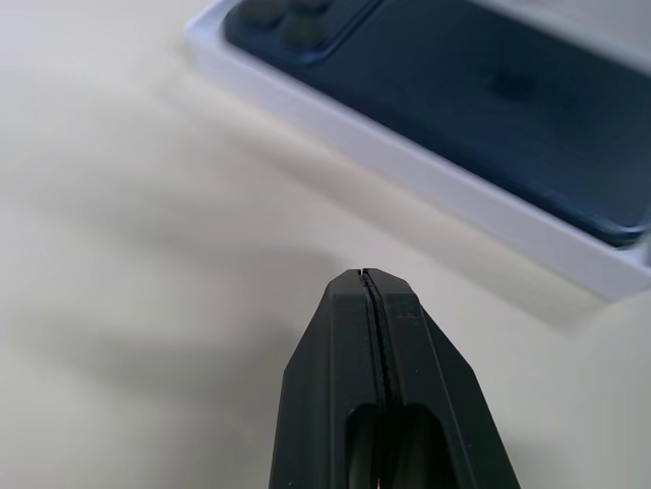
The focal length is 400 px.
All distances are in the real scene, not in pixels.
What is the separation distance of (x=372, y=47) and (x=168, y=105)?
0.249 ft

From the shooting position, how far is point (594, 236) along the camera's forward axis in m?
0.12

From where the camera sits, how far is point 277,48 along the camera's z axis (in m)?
0.14

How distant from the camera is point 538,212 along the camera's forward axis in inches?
4.65

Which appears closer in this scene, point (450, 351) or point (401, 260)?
point (450, 351)

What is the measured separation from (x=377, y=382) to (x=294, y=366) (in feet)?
0.05

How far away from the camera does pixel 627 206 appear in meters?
0.12

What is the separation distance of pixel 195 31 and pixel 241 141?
4.4 centimetres

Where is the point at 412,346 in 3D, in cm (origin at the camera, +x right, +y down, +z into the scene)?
(1.4, 1.6, 6.5)

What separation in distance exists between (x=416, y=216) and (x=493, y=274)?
31mm

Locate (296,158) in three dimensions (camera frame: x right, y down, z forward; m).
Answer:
(-0.010, -0.031, 0.139)

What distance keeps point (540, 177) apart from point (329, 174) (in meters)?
0.07

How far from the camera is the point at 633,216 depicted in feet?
0.38

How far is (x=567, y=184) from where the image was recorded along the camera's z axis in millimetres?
120

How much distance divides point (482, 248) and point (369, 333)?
7.5 cm

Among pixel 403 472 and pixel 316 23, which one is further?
pixel 316 23

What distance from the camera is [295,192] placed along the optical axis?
0.437 feet

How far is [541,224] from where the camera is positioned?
118mm

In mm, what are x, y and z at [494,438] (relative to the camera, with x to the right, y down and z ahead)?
(23, 26, 55)

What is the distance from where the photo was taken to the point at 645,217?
115mm
